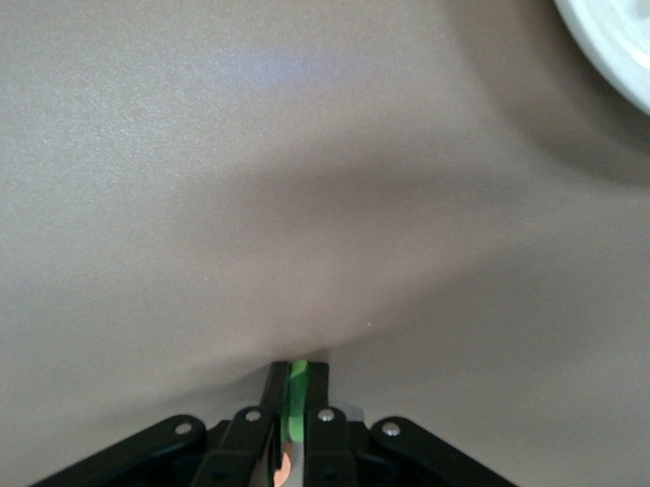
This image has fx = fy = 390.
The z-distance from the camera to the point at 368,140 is 139 millimetres.
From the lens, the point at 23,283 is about 144 millimetres away.
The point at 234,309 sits 151 millimetres from the camera.
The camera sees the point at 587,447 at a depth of 174 millimetres.
